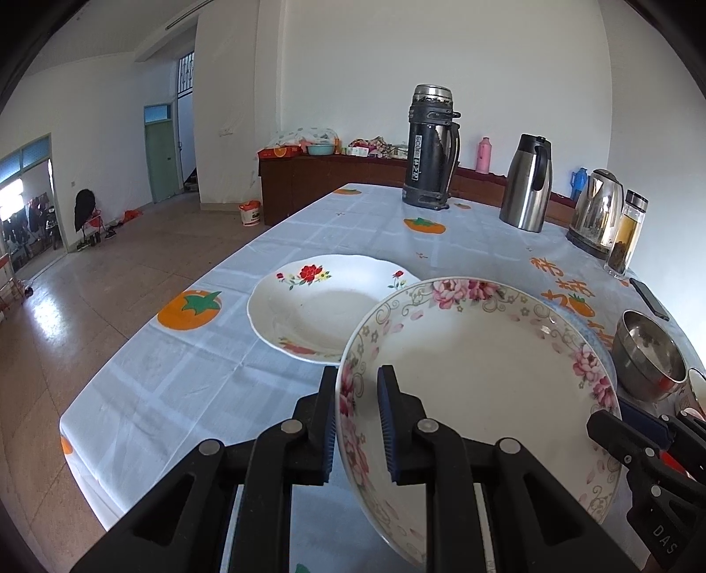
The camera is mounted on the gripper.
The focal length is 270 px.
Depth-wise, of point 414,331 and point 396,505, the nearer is point 396,505.
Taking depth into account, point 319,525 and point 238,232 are 298.6 cm apart.
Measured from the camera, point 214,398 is 18.7 cm away.
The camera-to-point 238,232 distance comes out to 267.1 cm.
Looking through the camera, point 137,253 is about 232.0 cm away.
